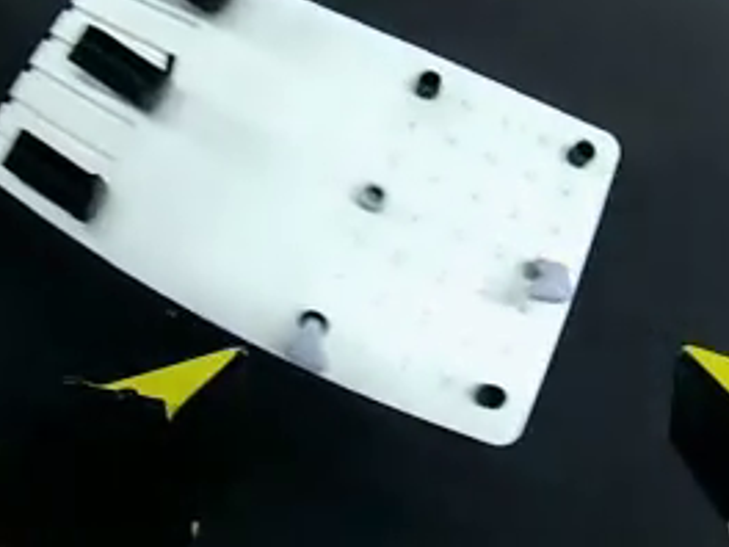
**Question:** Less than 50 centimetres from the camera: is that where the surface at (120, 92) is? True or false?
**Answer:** True.

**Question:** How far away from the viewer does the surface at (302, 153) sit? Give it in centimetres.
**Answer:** 26.1 centimetres.

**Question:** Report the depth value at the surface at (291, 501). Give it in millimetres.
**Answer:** 244 millimetres.

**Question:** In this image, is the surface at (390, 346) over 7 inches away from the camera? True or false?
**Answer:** True.

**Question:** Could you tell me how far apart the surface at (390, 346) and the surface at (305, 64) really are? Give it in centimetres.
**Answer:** 13.7 centimetres.

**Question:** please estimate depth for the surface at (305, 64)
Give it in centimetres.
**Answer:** 26.7 centimetres.

